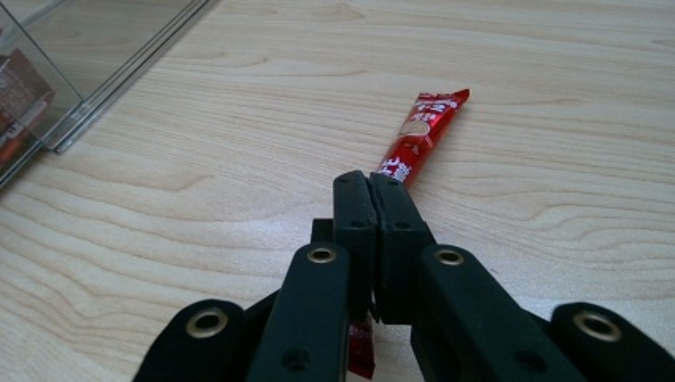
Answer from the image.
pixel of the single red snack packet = (422, 132)
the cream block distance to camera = no cream block visible
